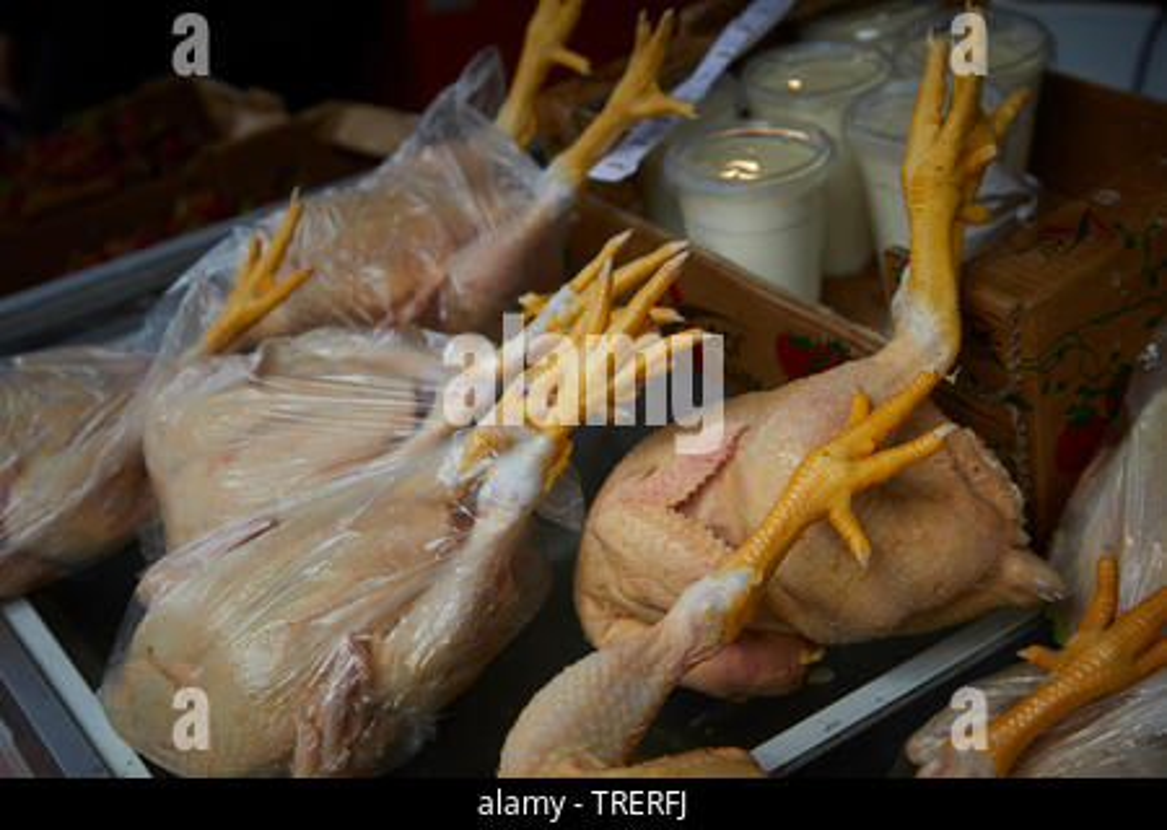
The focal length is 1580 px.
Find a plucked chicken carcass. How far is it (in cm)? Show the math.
Position in the image: (779, 429)
Edge pixels: (696, 683), (1017, 97)
Size in pixels = √((1017 - 696)² + (683 - 97)²) = 668 px
Real size ≈ 32.0 cm
Depth = focal length · real size / size in pixels = 1580 · 32.0 / 668 = 75.7 cm
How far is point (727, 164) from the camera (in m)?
0.902
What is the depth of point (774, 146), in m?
0.910
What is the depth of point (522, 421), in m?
0.764
